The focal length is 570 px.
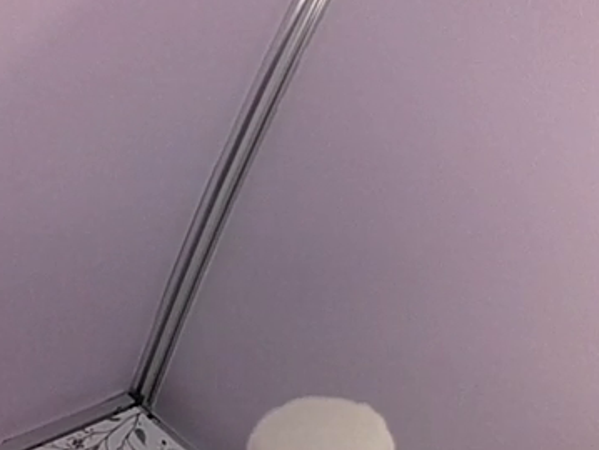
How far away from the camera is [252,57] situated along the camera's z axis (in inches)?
26.30

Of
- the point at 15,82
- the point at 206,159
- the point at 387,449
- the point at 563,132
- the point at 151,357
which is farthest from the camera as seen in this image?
the point at 151,357

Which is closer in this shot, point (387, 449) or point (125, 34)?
point (387, 449)

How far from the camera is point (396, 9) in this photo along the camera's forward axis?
2.082ft

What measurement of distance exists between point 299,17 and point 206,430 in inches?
22.50

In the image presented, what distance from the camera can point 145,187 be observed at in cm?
62.2

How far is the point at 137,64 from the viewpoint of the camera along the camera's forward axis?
1.701ft

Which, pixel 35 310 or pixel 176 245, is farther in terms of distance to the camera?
pixel 176 245

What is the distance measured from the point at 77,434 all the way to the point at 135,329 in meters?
0.165

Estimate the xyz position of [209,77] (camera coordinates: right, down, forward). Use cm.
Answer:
(-10.1, -16.6, 62.1)

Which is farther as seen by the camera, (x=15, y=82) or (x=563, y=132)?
(x=563, y=132)

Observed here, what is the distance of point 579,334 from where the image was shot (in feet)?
1.797

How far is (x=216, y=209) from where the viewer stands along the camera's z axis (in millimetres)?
728

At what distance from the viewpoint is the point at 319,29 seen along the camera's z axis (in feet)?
2.225

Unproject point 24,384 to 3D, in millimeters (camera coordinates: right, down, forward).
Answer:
(-319, 177, 585)

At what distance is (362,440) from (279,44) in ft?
2.186

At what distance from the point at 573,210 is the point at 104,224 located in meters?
0.499

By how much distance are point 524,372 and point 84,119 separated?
52.1cm

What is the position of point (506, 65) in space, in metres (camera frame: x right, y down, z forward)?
(0.223, -0.178, 0.580)

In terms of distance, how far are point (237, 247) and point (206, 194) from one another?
3.16 inches

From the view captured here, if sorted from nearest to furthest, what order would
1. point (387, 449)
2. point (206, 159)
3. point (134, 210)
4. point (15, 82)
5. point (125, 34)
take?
1. point (387, 449)
2. point (15, 82)
3. point (125, 34)
4. point (134, 210)
5. point (206, 159)

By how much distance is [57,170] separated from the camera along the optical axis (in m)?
0.499

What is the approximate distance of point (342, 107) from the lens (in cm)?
66.6
